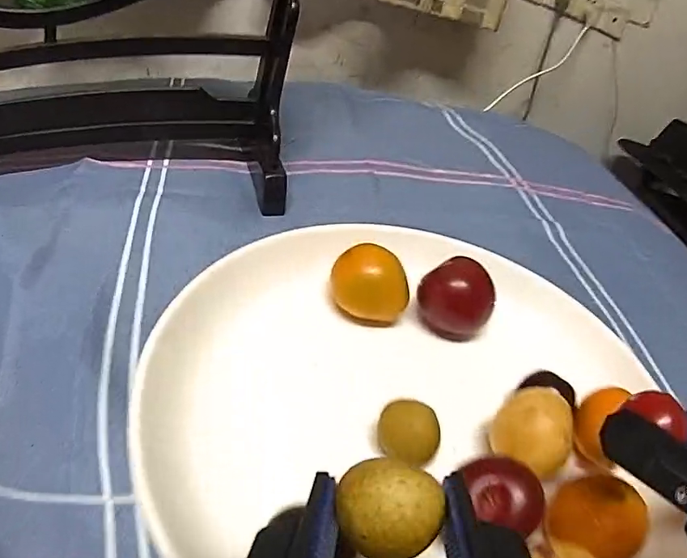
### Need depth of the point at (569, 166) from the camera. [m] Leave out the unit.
0.510

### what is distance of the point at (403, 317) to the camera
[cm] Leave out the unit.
26.8

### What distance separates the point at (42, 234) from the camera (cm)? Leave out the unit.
27.2

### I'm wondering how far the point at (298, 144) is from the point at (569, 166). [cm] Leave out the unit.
30.2

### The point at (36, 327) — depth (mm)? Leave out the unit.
214

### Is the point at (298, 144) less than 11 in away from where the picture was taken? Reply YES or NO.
NO.

